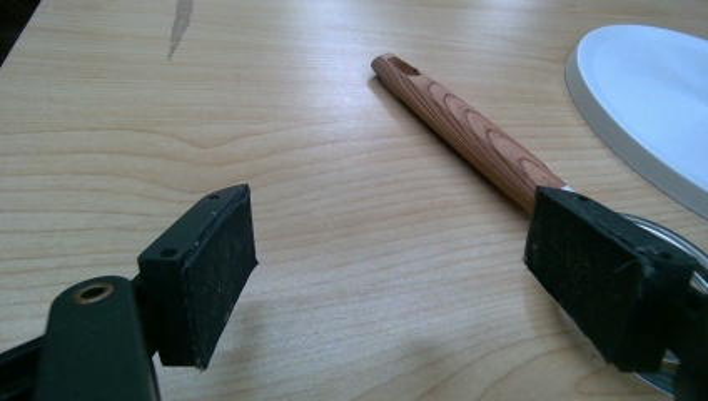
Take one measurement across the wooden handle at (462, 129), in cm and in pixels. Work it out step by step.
True size: about 2.0 cm
Opposite edges: (449, 145), (478, 112)
Size in the image = sqrt((478 - 449)^2 + (145 - 112)^2) = 44 px
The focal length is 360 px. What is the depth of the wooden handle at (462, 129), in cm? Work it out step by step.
Distance from the camera = focal length * true size / size in the image = 360 * 2.0 / 44 = 16.4 cm
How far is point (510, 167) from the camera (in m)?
0.157
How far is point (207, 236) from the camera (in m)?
0.074
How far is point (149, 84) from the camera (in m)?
0.178
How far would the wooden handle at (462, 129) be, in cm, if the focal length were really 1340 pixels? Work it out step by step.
Distance from the camera = focal length * true size / size in the image = 1340 * 2.0 / 44 = 60.9 cm
